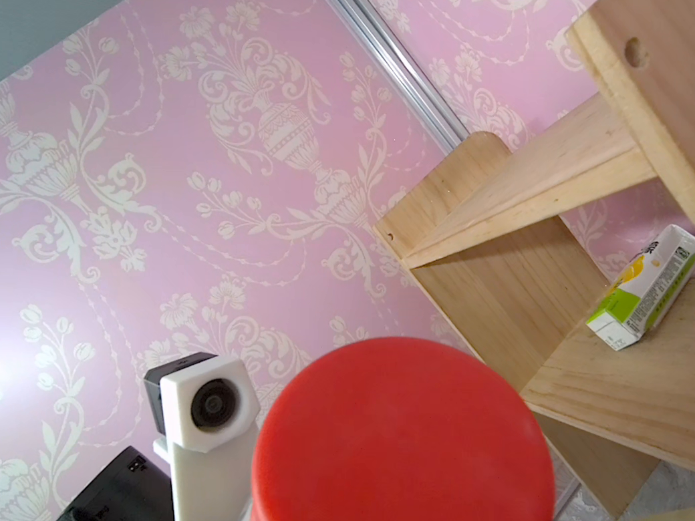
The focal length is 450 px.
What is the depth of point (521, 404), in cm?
9.4
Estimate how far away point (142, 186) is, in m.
0.624
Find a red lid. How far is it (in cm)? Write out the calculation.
Position in the image: (401, 478)
Edges: (253, 520), (552, 520)
Size in the image = 552 - 253 = 299 px
True size: about 5.3 cm
Depth = focal length * true size / size in the image = 450 * 5.3 / 299 = 8.0 cm
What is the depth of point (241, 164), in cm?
66.3
